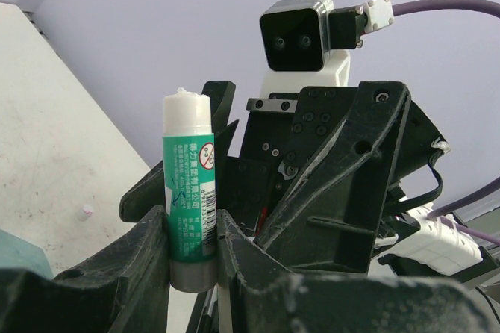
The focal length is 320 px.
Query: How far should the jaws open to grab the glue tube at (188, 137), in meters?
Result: 0.018 m
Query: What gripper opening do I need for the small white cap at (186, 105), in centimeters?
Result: 1.7 cm
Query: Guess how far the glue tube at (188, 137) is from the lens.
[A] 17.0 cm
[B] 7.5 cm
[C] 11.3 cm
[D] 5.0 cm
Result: [C]
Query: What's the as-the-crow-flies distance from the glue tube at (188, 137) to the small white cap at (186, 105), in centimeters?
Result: 1.1 cm
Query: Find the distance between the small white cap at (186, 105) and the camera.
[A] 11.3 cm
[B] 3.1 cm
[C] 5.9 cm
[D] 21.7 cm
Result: [A]
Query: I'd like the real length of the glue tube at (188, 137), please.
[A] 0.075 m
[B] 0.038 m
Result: [A]
